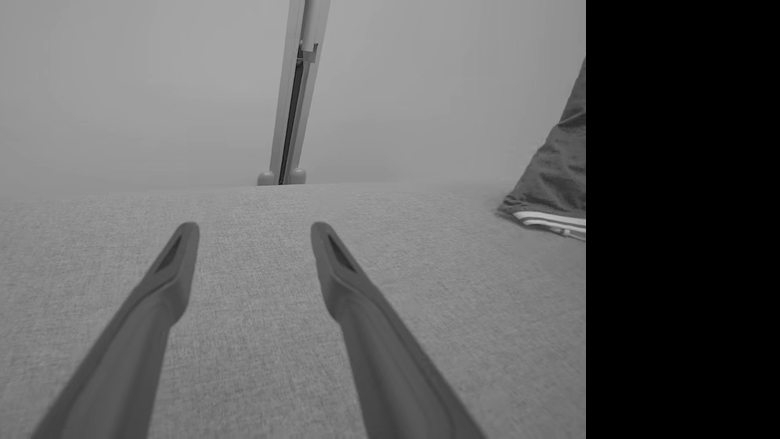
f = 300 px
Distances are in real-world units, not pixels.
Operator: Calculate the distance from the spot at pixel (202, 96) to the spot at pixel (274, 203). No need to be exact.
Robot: 36 cm
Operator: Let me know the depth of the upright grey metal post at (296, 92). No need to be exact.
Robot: 63 cm
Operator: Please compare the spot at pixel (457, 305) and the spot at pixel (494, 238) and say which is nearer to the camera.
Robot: the spot at pixel (457, 305)
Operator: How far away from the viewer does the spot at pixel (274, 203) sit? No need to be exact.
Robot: 30 cm
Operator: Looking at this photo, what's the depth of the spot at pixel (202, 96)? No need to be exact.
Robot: 54 cm
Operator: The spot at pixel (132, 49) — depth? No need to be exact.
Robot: 46 cm
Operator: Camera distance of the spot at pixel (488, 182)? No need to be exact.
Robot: 42 cm
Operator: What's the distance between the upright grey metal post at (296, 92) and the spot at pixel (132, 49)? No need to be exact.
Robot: 32 cm
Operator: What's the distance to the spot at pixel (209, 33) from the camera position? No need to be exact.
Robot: 49 cm
